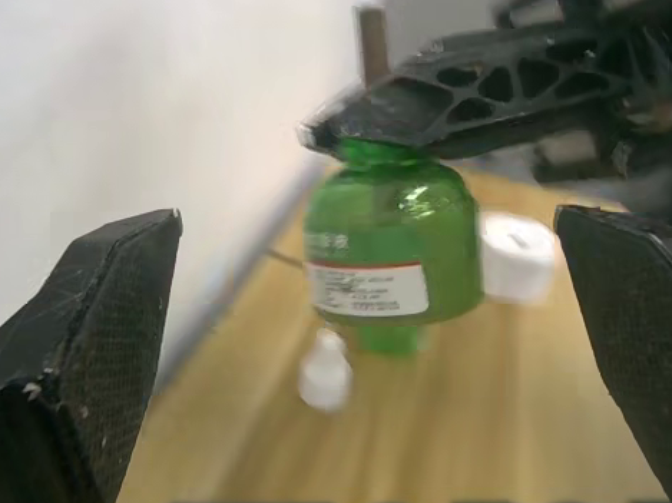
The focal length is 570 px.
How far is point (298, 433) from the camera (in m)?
0.30
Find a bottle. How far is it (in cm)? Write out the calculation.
Position in the image: (386, 254)
Opposite edges: (304, 252), (478, 241)
Span in pixels = √((478 − 304)² + (252 − 241)²) = 174 px
Physical span ≈ 4.4 cm
Depth = focal length × physical span / span in pixels = 570 × 4.4 / 174 = 14.4 cm
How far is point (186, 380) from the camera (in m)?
0.33
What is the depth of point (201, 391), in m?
0.32
